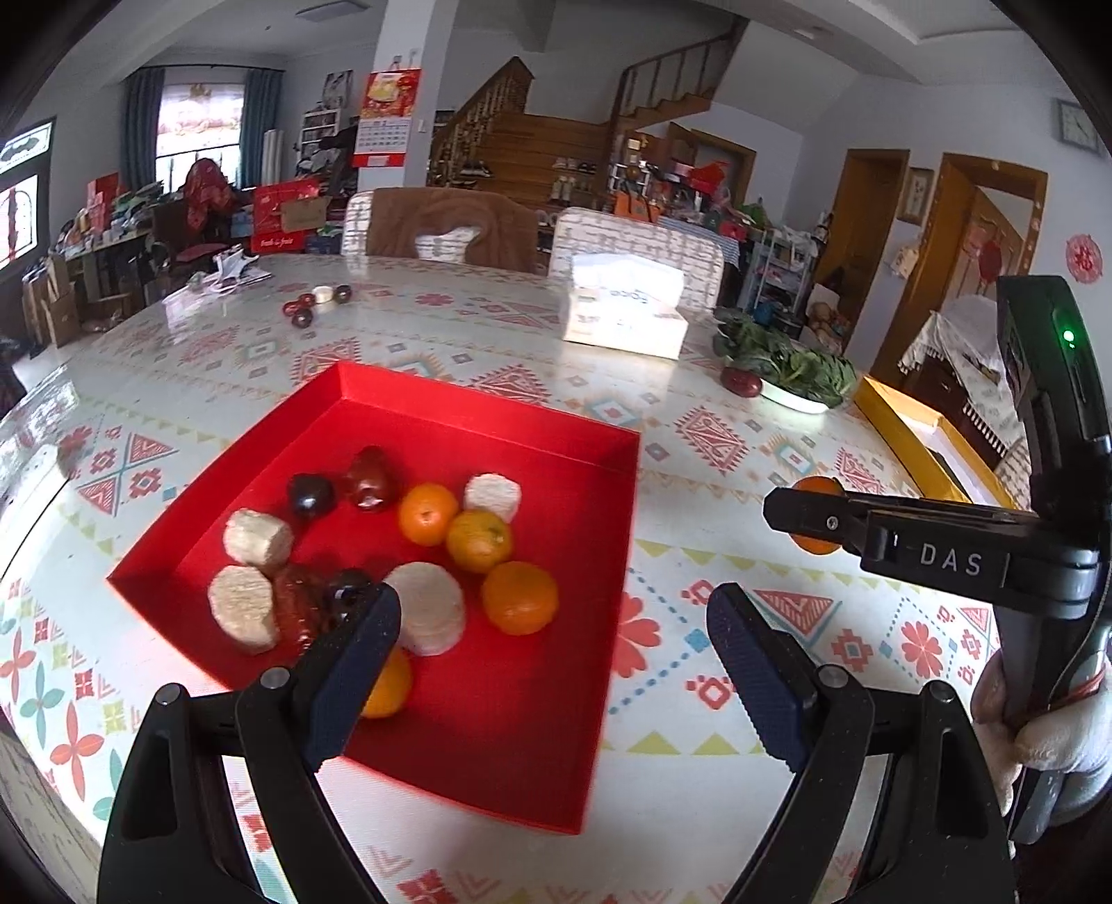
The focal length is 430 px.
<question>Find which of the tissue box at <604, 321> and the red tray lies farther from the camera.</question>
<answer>The tissue box.</answer>
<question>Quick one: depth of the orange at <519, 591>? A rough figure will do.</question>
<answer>18 centimeters.</answer>
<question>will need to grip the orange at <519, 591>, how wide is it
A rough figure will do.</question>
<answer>3 centimeters.</answer>
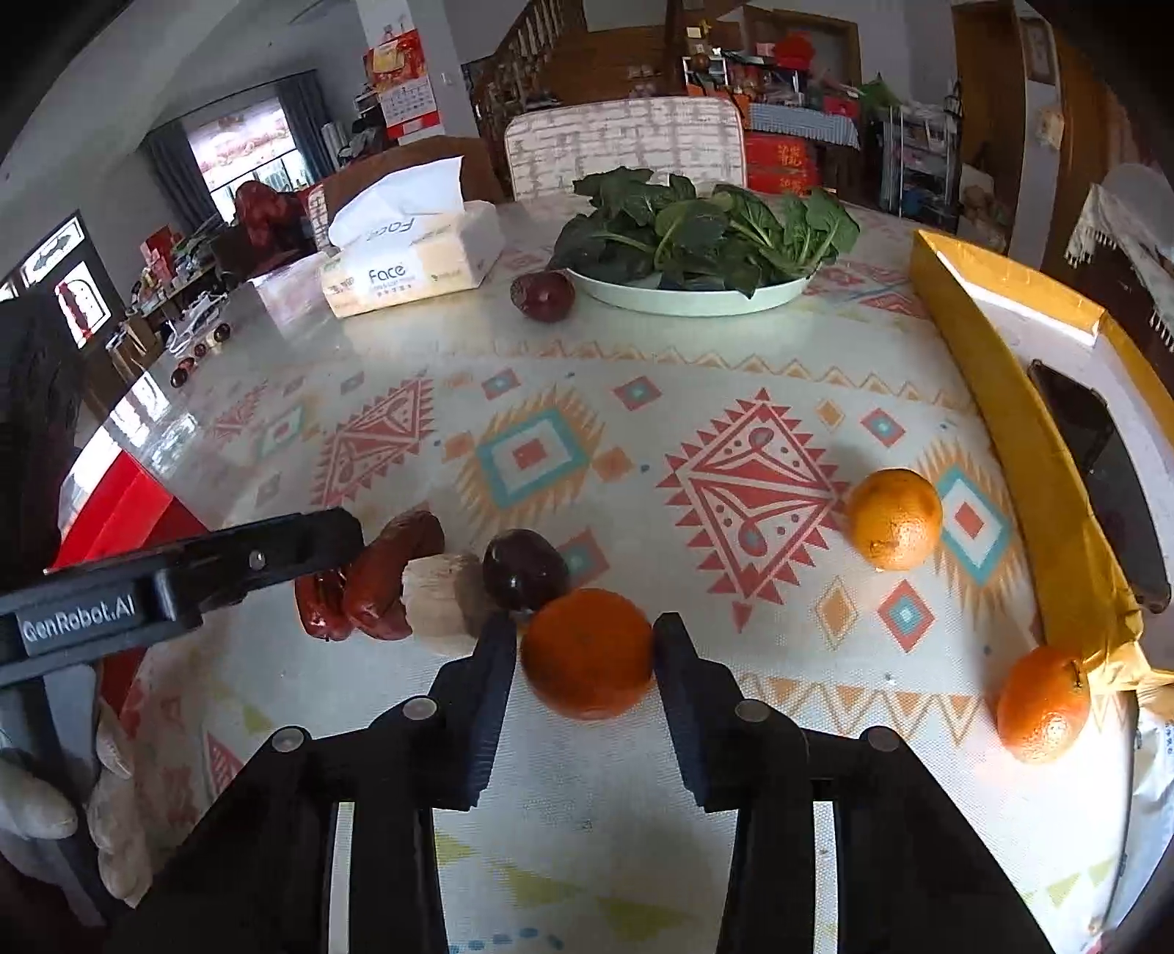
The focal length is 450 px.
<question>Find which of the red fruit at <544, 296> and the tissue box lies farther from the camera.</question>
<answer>The tissue box.</answer>
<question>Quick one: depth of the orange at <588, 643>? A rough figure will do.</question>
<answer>10 centimeters.</answer>
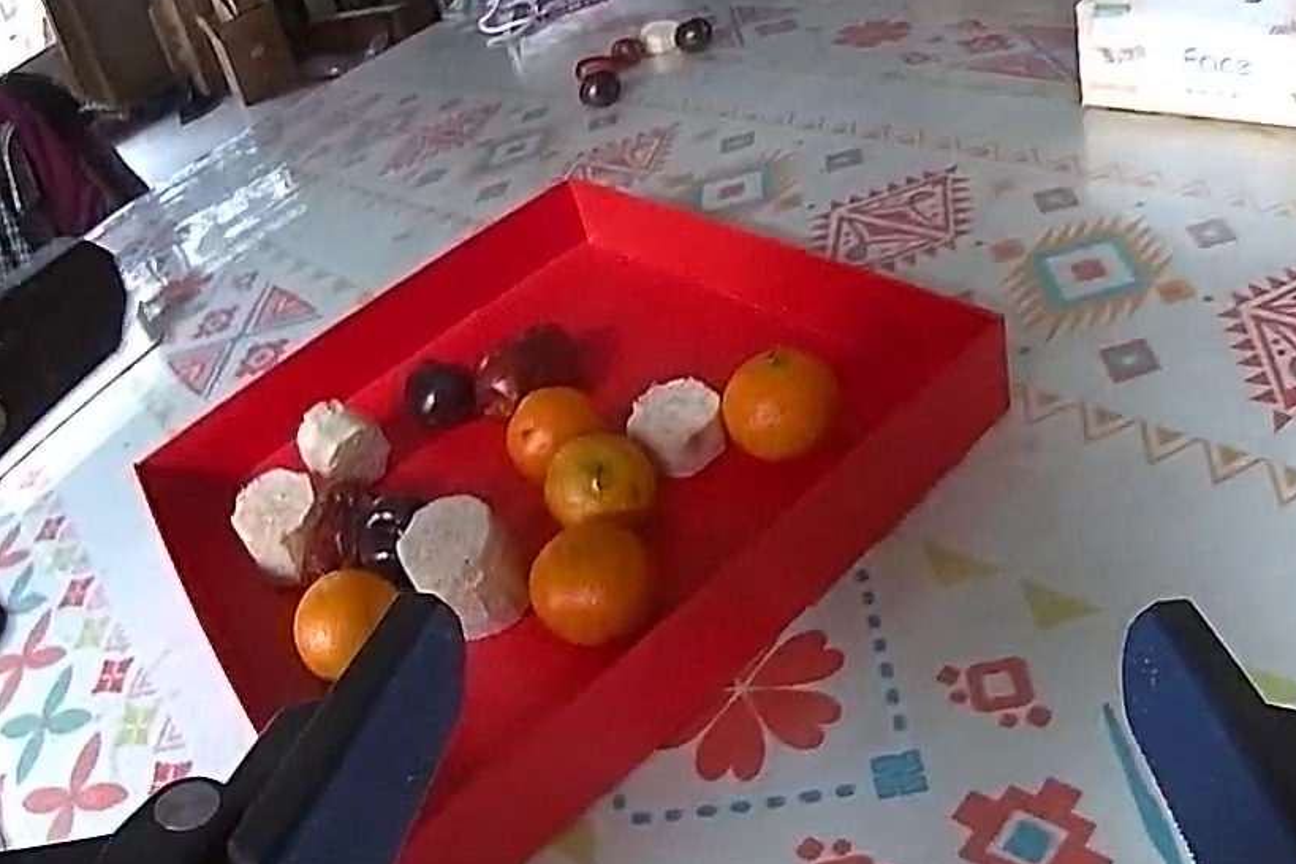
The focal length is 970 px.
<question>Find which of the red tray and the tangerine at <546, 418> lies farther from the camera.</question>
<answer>The red tray.</answer>
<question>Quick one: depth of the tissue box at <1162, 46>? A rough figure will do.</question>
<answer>43 centimeters.</answer>
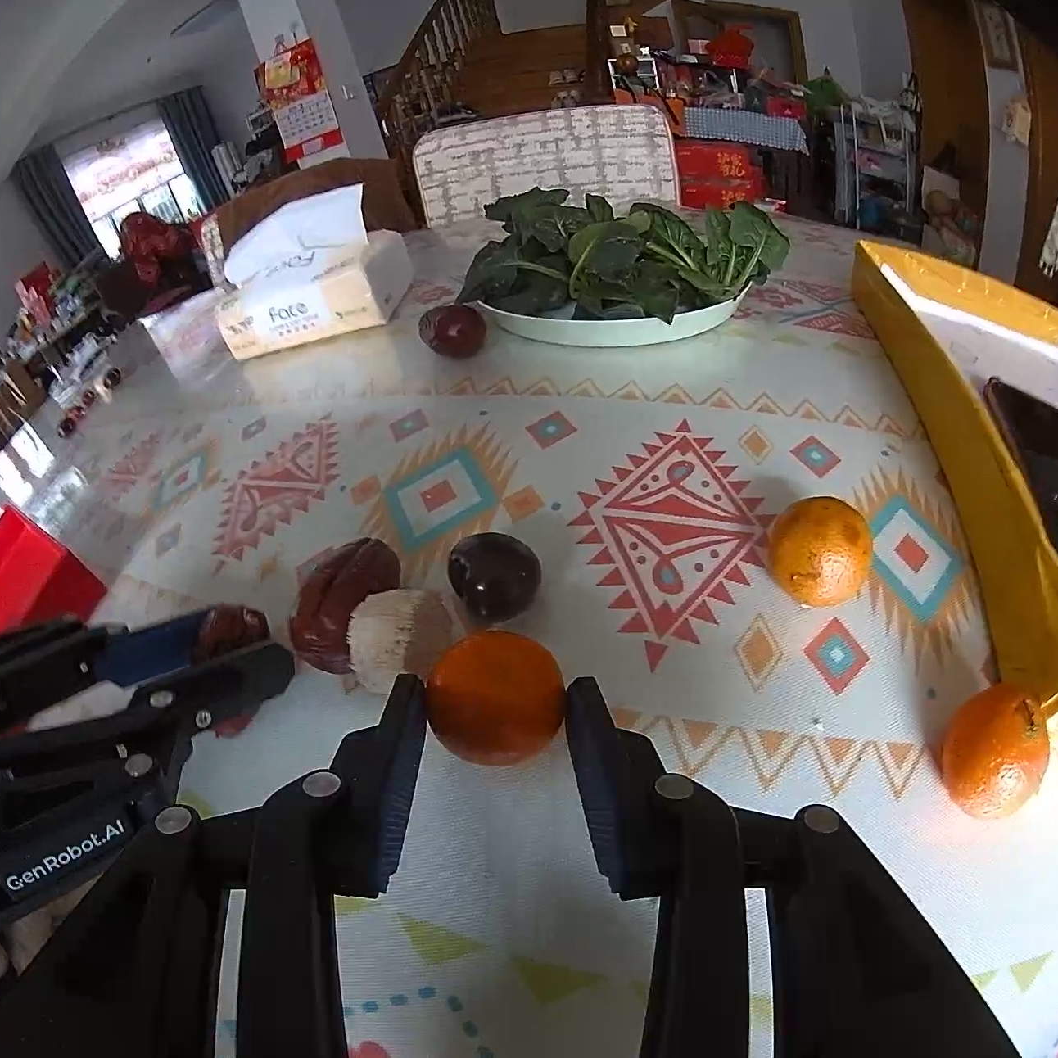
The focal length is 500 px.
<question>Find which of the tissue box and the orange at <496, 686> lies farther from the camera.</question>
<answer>The tissue box.</answer>
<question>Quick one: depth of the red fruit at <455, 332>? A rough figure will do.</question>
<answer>25 centimeters.</answer>
